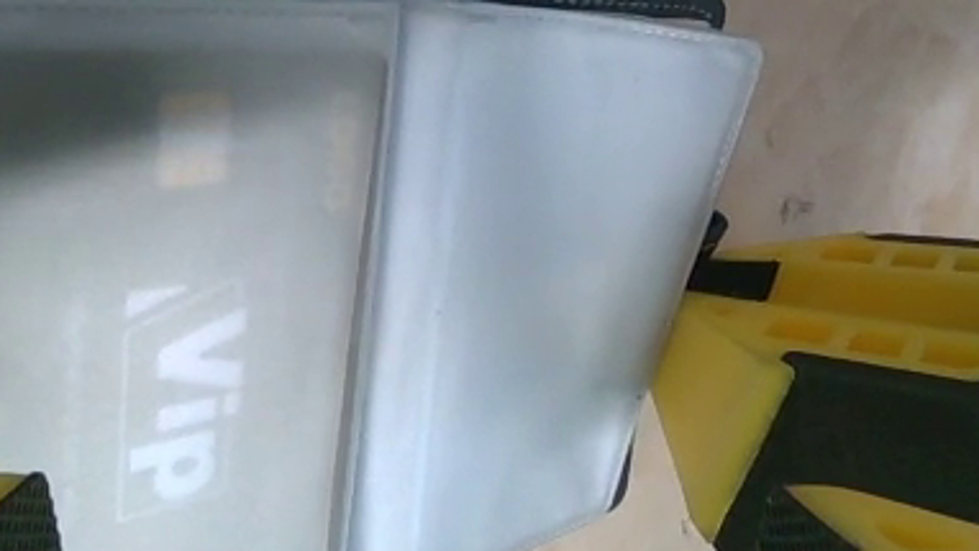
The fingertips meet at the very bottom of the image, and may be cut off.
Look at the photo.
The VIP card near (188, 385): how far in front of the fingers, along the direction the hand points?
Estimated 2.8 centimeters.
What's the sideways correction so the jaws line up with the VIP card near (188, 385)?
My estimate is 2.7 centimeters to the left.
